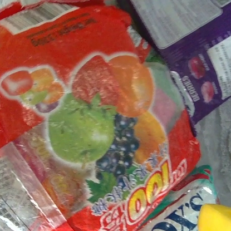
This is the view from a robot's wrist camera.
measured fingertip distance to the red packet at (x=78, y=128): 4.1 cm
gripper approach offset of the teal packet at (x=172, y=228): 5.1 cm
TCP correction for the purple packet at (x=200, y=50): Right 9.2 cm, up 5.8 cm
